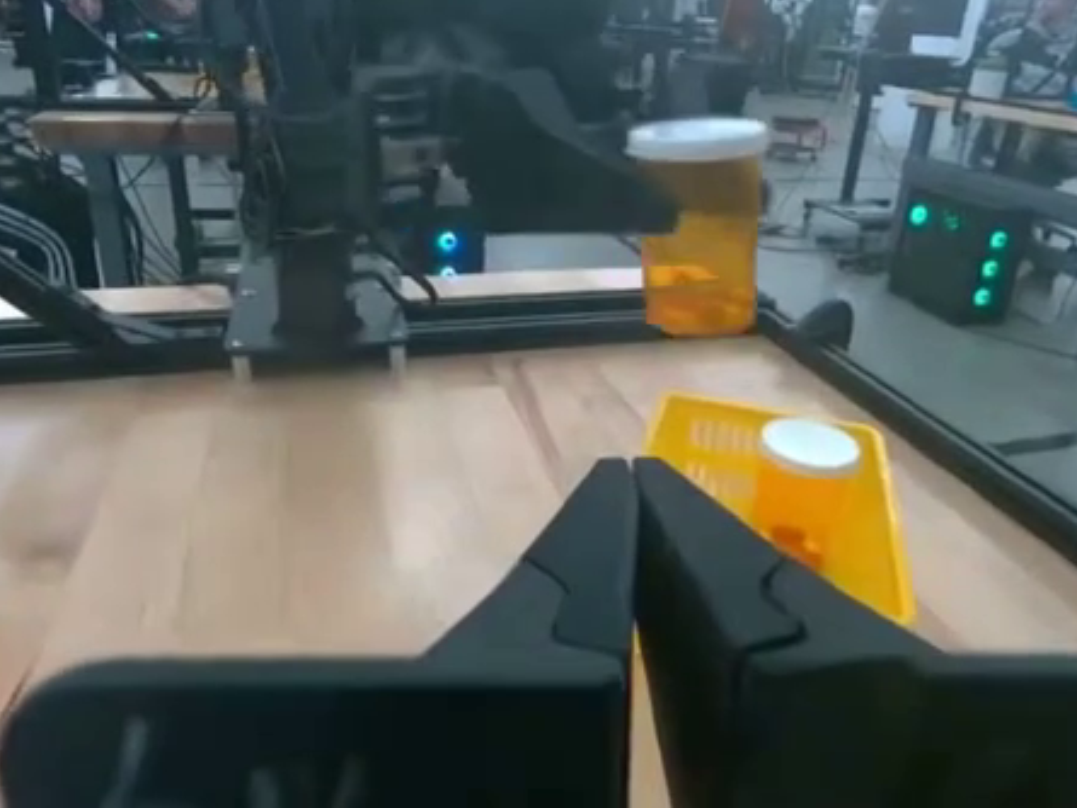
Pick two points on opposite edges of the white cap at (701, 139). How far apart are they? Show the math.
Real span ≈ 4.3 cm
Edge pixels: (630, 139), (766, 139)
Span in pixels = 766 - 630 = 136 px
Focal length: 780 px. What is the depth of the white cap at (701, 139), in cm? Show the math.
Depth = focal length × real span / span in pixels = 780 × 4.3 / 136 = 24.7 cm
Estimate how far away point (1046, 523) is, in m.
0.415
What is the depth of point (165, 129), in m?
1.455
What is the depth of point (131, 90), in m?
1.636
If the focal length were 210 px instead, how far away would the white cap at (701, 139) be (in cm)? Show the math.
Depth = focal length × real span / span in pixels = 210 × 4.3 / 136 = 6.6 cm
